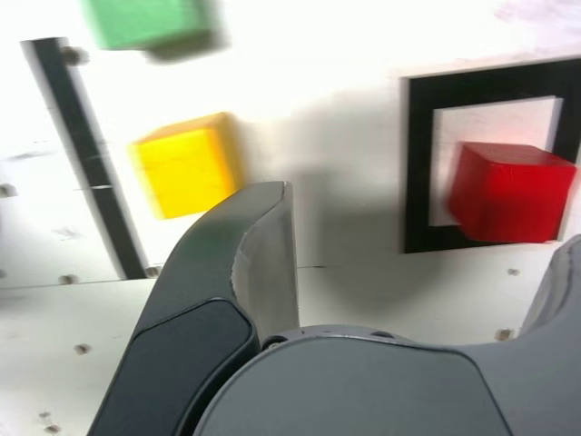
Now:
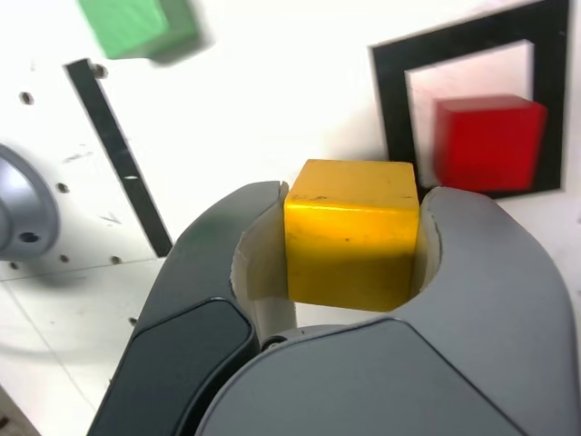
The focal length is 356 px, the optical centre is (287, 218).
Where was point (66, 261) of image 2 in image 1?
[2, 276]
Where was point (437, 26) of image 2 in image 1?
[475, 68]
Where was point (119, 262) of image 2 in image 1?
[72, 282]
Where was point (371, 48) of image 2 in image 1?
[407, 79]
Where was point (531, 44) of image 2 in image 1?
[560, 100]
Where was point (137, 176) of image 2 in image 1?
[111, 186]
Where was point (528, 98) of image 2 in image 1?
[548, 150]
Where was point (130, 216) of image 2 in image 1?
[94, 231]
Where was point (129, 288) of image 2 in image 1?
[81, 312]
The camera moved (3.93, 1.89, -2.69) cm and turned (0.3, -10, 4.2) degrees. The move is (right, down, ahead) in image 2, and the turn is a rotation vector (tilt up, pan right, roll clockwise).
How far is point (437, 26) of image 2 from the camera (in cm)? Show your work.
Same point in image 1: (475, 68)
Lens distortion: small
With the camera's turn undone = (475, 68) rotated by (-0.3, 10, -4.2) degrees = (549, 36)
Parallax in x = 549 - 437 = 112 px
Pixels from centre = 549 - 287 = 262 px
Depth = (focal length × move right - pixels from centre × move ahead) / parallax = (356 × 3.93 - 262 × (-2.69)) / 112 = (1399.08 - (-704.78)) / 112 = 2103.86 / 112 = 18.8 cm
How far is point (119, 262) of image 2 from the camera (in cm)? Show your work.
Same point in image 1: (72, 282)
Lens distortion: small
With the camera's turn undone = (72, 282) rotated by (-0.3, 10, -4.2) degrees = (154, 291)
Parallax in x = 154 - 119 = 35 px
Pixels from centre = 154 - 287 = -133 px
Depth = (focal length × move right - pixels from centre × move ahead) / parallax = (356 × 3.93 - (-133) × (-2.69)) / 35 = (1399.08 - 357.77) / 35 = 1041.31 / 35 = 29.8 cm
